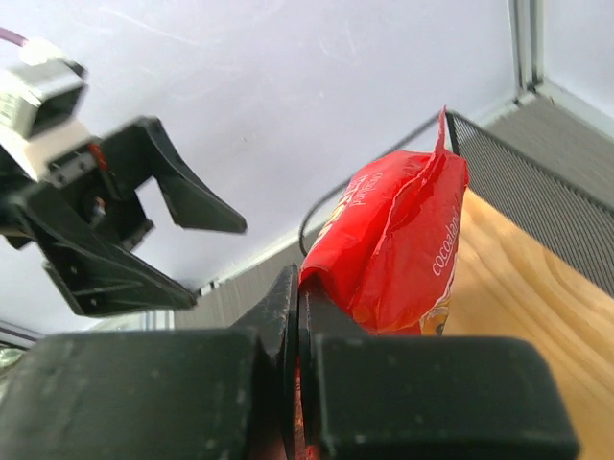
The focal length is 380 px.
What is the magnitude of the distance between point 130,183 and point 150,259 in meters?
0.416

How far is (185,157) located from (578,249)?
48.7cm

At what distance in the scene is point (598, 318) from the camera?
0.784 feet

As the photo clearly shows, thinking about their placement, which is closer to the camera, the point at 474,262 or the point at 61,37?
the point at 474,262

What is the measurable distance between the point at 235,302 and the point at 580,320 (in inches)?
19.18

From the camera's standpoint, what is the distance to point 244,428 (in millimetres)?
36

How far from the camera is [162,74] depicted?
0.463 m

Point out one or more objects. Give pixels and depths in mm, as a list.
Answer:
- red bag (403, 231): 136 mm

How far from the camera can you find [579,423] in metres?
0.217

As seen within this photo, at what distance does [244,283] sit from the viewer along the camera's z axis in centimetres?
63.6

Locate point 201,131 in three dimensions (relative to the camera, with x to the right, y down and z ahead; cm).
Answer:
(-15.0, -13.8, 52.9)

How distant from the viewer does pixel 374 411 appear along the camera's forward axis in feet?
0.099

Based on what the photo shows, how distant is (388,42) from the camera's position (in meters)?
0.509

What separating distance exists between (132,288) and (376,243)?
0.195m

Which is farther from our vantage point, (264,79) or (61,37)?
(264,79)

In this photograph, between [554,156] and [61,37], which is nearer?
[61,37]

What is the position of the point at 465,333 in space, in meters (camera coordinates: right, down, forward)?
(0.115, 0.076, 0.273)

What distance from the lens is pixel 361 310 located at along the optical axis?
120 millimetres
